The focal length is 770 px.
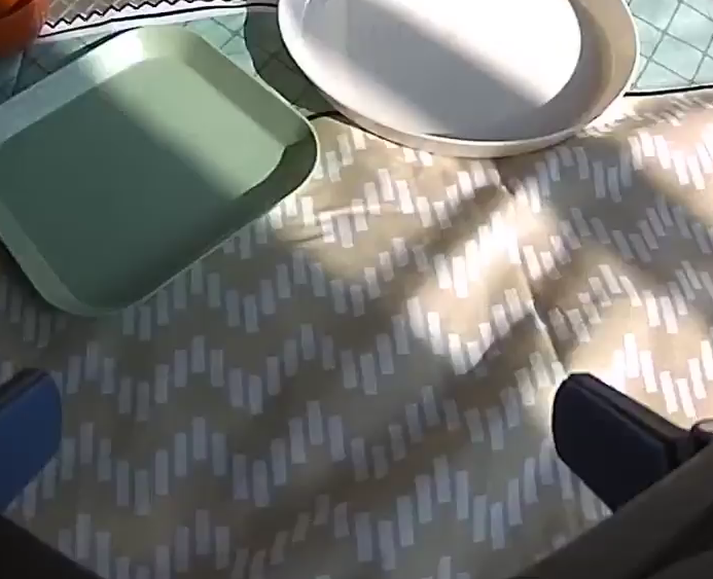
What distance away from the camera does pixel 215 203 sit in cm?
33.2

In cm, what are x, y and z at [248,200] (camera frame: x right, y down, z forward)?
(-4.7, -3.9, 33.3)

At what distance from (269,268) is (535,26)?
0.676 ft

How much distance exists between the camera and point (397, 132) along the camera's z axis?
342 mm

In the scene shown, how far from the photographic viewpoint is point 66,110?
358mm

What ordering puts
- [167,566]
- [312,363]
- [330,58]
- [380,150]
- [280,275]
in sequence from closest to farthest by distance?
[167,566]
[312,363]
[280,275]
[380,150]
[330,58]

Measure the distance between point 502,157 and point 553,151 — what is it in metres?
0.02

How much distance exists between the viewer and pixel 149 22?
391 millimetres

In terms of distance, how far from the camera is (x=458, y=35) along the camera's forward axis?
38.8cm

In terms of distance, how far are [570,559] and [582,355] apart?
0.743ft

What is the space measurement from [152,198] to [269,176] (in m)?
0.05

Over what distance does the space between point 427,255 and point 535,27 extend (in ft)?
0.55

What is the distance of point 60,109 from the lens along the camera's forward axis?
1.175ft

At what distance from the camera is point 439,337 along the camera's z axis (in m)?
0.29

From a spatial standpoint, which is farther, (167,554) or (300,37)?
(300,37)

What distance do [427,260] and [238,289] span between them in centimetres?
7.8

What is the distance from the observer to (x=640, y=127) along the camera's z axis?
0.35 m

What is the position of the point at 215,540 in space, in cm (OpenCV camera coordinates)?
(-4.8, 8.8, 25.4)

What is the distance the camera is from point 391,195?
0.33m

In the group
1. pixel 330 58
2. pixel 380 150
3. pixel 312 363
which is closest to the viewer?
pixel 312 363

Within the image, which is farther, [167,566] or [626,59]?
[626,59]

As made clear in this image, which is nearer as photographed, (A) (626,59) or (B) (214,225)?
(B) (214,225)

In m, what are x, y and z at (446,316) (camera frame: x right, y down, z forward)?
(0.035, 0.011, 0.299)
